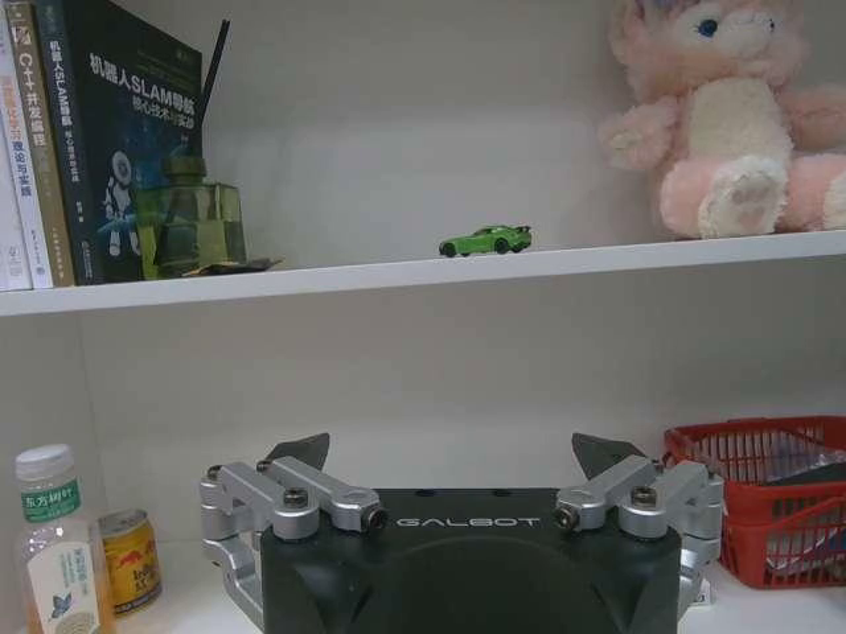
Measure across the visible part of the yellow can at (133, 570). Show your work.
Actual span: about 10.1 cm
Edges: (123, 512), (140, 608)
Span in pixels = sqrt((140 - 123)^2 + (608 - 512)^2) = 97 px
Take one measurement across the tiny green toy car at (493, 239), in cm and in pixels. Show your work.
Actual span: about 7.8 cm
Edges: (440, 244), (531, 237)
Span in pixels = sqrt((531 - 440)^2 + (244 - 237)^2) = 91 px
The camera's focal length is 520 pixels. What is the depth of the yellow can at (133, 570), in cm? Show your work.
Distance = focal length * actual span / span in pixels = 520 * 10.1 / 97 = 54.1 cm
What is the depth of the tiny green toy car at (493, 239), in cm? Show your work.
Distance = focal length * actual span / span in pixels = 520 * 7.8 / 91 = 44.6 cm
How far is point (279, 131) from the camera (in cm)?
61.8
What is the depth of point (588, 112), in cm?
60.6
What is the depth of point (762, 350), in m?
0.637
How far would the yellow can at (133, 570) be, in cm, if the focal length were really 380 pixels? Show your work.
Distance = focal length * actual span / span in pixels = 380 * 10.1 / 97 = 39.6 cm
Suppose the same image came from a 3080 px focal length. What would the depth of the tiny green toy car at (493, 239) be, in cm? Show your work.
Distance = focal length * actual span / span in pixels = 3080 * 7.8 / 91 = 264.0 cm
